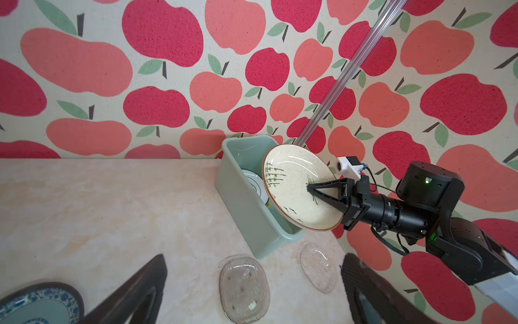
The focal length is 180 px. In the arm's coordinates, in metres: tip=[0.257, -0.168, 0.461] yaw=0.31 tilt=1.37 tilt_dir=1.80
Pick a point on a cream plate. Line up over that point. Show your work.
Cream plate: at (294, 168)
Going straight down, the gripper lands: below the picture
Offset right in the picture ~ 0.147 m
Offset up in the picture ~ 0.253 m
Picture right, in the arm's axes = (cos(yaw), sin(yaw)) = (cos(0.31), sin(0.31)) = (0.952, 0.305)
Picture up, in the arm's axes = (-sin(yaw), cos(yaw)) = (-0.305, 0.952)
Move = offset right * picture right + offset up * picture up = 0.147 * (0.952, 0.305) + 0.253 * (-0.305, 0.952) = (0.063, 0.286) m
Goal = tip + move = (0.257, -0.168) + (0.063, 0.286) = (0.320, 0.118) m
Distance to move = sqrt(0.063**2 + 0.286**2) = 0.293 m
Lined up before moving (within 0.02 m)? 0.293 >= 0.02, so no
